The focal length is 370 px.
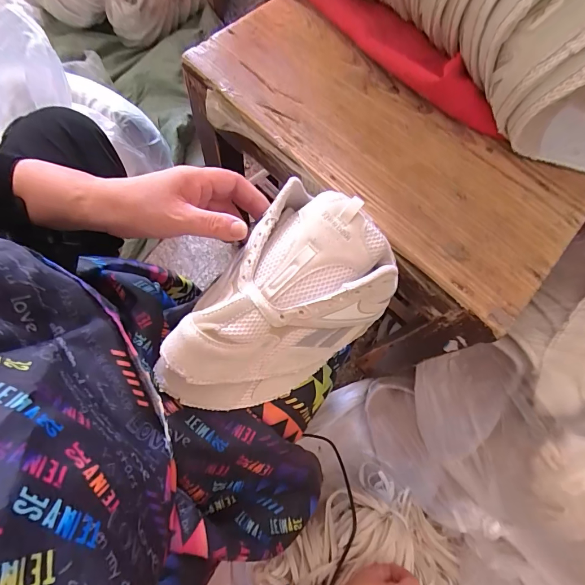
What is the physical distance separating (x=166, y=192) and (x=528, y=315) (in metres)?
0.440

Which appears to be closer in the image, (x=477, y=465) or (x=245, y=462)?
(x=245, y=462)

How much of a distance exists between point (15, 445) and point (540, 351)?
50.0 centimetres

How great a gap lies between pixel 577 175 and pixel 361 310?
0.898 feet

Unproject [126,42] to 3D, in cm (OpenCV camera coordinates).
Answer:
(-38.6, -57.7, 86.0)

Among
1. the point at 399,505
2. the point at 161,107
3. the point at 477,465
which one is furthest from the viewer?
the point at 161,107

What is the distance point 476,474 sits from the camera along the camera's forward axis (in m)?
0.501

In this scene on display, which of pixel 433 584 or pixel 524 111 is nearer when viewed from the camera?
pixel 524 111

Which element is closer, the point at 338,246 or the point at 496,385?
the point at 338,246

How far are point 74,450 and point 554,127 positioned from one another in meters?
0.491

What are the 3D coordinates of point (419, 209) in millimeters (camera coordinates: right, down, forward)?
(123, -80, 370)

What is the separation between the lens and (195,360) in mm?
285

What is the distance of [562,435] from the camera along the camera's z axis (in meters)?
0.418

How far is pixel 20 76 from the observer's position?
0.668 m

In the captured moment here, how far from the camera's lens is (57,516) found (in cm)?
15.6

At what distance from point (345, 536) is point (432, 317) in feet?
1.156

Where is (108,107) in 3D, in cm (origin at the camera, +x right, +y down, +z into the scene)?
(-35.1, -35.2, 70.3)

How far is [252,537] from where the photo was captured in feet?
1.156

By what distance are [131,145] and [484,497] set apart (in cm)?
83.2

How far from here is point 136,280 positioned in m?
0.373

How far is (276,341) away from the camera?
0.315 metres

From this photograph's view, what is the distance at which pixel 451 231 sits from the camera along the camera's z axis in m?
0.360

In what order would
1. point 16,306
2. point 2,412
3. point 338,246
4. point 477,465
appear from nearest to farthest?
point 2,412 → point 16,306 → point 338,246 → point 477,465
